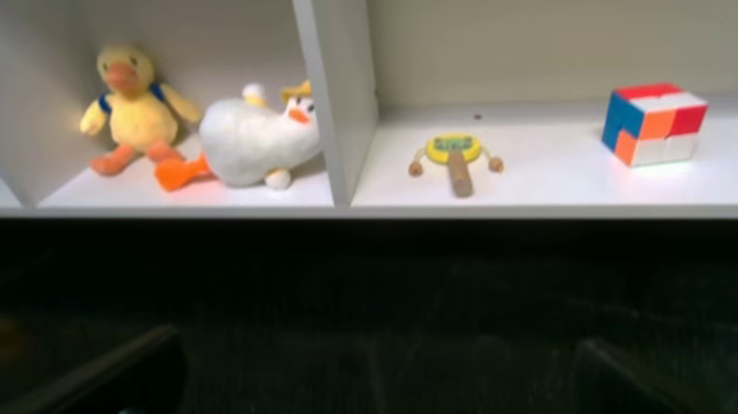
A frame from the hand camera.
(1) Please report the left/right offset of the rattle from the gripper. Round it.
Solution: right: 6 cm
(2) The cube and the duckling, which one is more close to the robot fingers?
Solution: the cube
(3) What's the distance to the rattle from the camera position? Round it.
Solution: 37 cm
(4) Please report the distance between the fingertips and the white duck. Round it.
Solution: 28 cm
